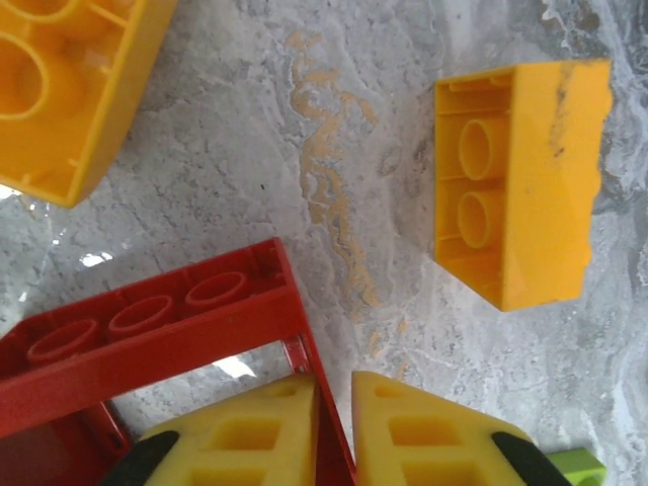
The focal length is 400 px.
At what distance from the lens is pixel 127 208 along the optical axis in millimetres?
90

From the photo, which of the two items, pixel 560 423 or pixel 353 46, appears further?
pixel 560 423

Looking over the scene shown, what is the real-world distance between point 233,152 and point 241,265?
0.03 metres

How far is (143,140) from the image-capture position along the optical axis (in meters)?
0.09

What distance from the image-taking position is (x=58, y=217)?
87 millimetres

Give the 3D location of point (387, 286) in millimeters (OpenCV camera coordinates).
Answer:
(16, 12, 110)

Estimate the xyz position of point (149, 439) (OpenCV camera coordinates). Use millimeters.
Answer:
(-28, 30, 61)

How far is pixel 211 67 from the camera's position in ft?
0.28

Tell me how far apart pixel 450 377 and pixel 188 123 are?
10.4cm

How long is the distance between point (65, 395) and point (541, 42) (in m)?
0.13

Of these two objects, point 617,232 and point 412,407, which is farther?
point 617,232

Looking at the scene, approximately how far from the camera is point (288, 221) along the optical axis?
0.324 feet

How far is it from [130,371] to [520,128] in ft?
0.26

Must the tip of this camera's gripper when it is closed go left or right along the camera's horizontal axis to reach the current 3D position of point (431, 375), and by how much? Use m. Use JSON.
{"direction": "right", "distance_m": 0.031}

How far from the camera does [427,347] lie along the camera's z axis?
4.70 inches

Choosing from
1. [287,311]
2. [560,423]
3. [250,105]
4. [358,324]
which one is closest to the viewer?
[287,311]

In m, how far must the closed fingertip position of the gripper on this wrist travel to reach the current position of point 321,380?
0.02

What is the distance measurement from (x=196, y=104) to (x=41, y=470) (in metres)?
0.09

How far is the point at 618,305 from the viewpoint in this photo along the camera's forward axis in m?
0.13

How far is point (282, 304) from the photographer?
0.07 metres

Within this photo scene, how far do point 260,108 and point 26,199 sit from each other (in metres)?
0.06

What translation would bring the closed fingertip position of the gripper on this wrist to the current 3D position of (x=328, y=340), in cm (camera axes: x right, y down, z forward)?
(-0.1, -0.8, 1.8)

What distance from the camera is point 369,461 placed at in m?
0.06

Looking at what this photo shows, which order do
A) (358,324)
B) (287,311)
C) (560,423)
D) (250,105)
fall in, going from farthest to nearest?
(560,423)
(358,324)
(250,105)
(287,311)

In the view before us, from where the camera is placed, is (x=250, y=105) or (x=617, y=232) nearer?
(x=250, y=105)

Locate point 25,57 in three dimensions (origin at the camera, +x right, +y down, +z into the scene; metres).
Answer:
(-0.051, -0.031, 0.066)

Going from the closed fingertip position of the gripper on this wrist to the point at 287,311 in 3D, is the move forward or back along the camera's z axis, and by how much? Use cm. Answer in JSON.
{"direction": "back", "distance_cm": 2.7}
